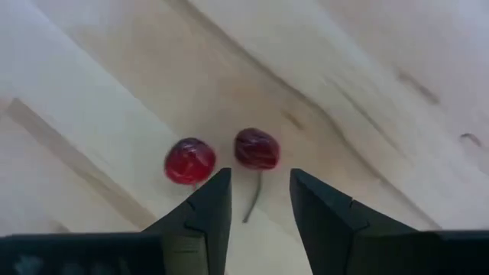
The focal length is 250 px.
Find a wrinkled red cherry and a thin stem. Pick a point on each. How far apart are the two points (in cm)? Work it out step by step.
Wrinkled red cherry: pixel (191, 156), depth: about 10.9 cm
Thin stem: pixel (258, 182), depth: about 12.6 cm
Difference in the image plane: about 3.4 cm
Depth difference = 12.6 - 10.9 = 1.7 cm
Distance = sqrt(difference in the image plane^2 + depth difference^2) = sqrt(3.4^2 + 1.7^2) = 3.8 cm
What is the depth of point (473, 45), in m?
0.105
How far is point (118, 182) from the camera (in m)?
0.134
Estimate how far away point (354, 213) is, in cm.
6.6
